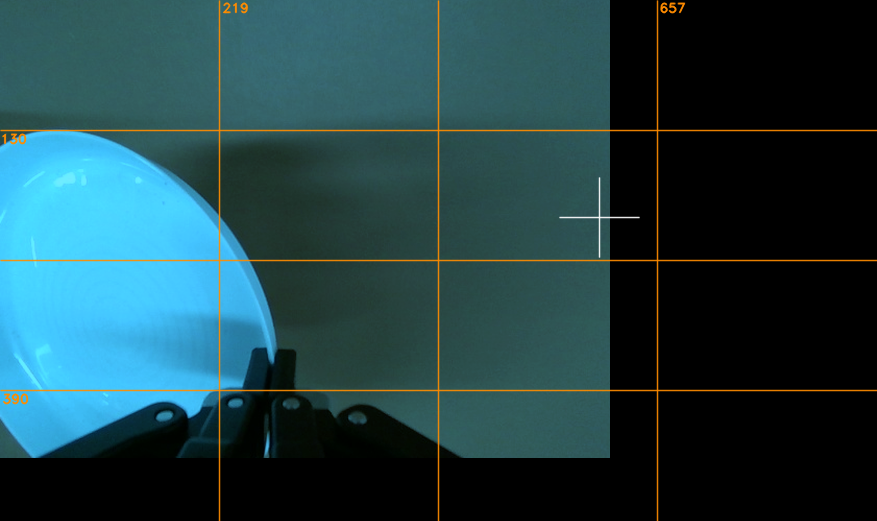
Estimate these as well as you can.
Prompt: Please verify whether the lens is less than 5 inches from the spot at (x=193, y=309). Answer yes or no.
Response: no

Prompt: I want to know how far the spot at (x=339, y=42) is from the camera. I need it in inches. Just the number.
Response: 13.7

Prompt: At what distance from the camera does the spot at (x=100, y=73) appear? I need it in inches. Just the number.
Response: 14.5

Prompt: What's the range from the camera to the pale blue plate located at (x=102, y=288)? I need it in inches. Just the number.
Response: 8.0

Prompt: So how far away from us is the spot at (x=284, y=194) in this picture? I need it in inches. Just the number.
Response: 15.7

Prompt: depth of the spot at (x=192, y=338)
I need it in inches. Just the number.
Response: 7.5

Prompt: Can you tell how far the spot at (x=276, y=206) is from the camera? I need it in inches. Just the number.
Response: 15.8

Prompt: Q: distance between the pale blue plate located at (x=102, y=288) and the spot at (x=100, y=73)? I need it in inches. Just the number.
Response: 10.1

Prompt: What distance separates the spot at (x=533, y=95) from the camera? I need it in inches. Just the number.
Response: 13.9

